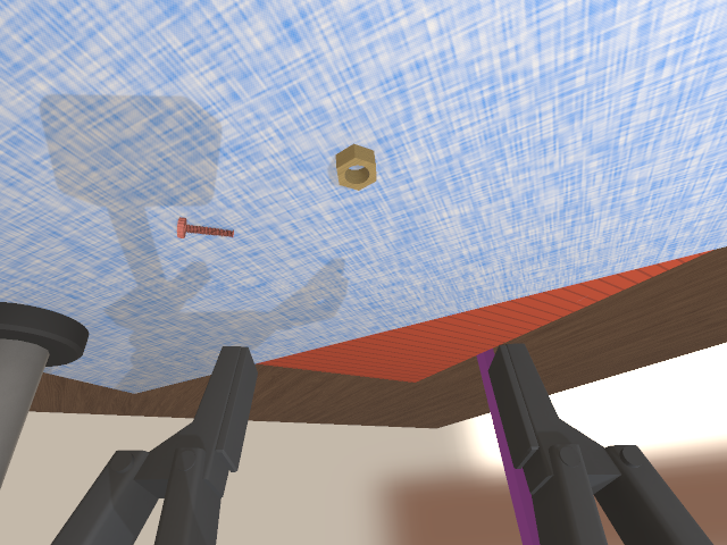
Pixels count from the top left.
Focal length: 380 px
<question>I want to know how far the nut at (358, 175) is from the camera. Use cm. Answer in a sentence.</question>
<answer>The camera's distance to the nut at (358, 175) comes out to 20.0 cm.</answer>
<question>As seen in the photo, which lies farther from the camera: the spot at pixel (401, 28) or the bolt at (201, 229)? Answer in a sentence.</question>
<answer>Of the spot at pixel (401, 28) and the bolt at (201, 229), the one farther from the camera is the bolt at (201, 229).</answer>
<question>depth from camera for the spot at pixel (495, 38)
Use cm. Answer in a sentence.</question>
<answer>The camera sees the spot at pixel (495, 38) at a depth of 15.0 cm.</answer>
